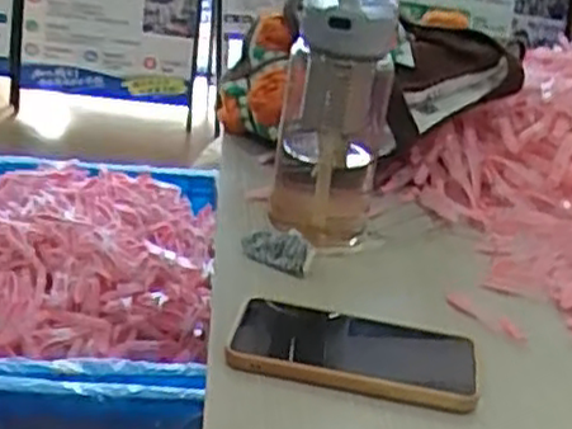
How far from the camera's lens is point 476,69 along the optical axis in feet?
2.809

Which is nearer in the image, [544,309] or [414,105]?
[544,309]

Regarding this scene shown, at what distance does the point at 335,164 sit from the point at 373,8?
4.72 inches

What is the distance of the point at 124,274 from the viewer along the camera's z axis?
1.235 m

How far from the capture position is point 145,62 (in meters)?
2.881

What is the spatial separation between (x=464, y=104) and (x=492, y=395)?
0.392 metres

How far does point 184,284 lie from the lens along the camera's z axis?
1.261 m

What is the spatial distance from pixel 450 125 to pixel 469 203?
0.100 meters

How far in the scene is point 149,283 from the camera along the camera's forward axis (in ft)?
4.083

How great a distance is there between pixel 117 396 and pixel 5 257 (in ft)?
1.080

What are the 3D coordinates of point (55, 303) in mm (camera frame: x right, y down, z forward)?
(-303, 118, 1152)

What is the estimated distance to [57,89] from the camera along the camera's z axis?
2818 mm

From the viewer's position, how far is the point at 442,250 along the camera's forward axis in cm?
70.9

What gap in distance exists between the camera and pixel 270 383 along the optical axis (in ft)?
1.718

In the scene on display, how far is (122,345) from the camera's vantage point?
3.798ft

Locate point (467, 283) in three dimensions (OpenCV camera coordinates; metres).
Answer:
(0.139, 0.053, 0.659)

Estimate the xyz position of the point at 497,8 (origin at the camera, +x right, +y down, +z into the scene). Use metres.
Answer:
(0.654, -0.636, 2.671)

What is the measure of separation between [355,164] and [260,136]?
0.643 ft

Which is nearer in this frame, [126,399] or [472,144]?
[472,144]

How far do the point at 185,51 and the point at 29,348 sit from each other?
181.9cm

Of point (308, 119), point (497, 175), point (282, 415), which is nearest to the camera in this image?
point (282, 415)

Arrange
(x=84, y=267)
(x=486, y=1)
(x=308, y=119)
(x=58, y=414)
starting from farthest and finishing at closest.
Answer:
(x=486, y=1) > (x=84, y=267) > (x=58, y=414) > (x=308, y=119)
